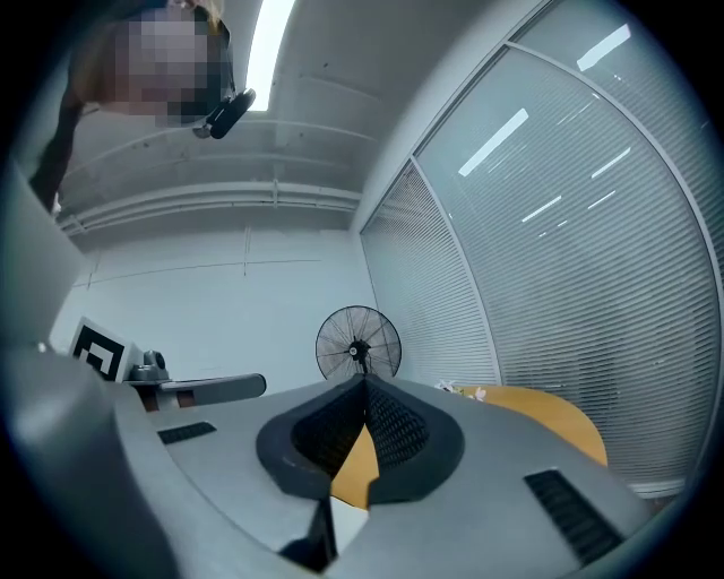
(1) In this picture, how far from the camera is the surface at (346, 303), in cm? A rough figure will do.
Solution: 192 centimeters
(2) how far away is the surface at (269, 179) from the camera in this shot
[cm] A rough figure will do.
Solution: 189 centimeters
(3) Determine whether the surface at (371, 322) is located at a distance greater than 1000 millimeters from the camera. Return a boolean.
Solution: true
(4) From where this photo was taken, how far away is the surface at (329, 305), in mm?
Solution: 1841 millimeters
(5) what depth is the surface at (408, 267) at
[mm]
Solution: 1344 millimeters
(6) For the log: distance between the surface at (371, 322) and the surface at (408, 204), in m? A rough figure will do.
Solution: 1.05 meters
